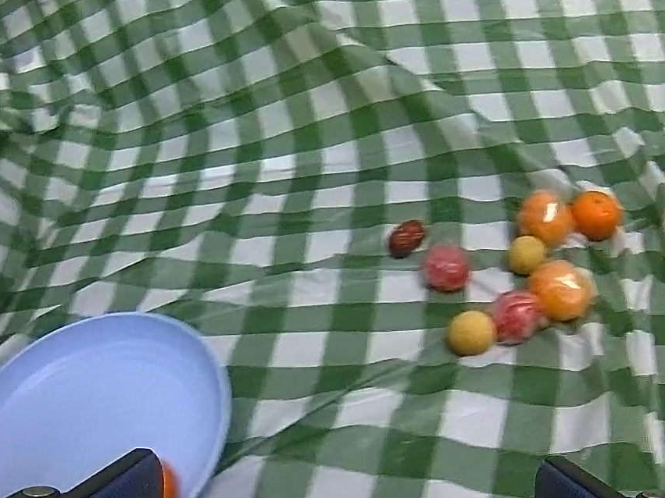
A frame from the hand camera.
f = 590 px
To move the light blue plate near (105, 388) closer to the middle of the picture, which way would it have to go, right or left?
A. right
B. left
A

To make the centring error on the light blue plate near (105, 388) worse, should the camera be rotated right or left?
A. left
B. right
B

